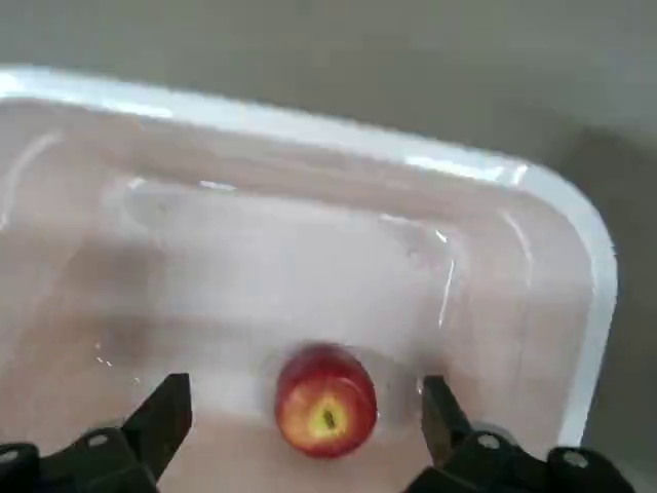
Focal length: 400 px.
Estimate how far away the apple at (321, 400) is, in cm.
26.8
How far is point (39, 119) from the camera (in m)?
0.187
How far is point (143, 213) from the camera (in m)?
0.306
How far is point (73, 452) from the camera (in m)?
0.094
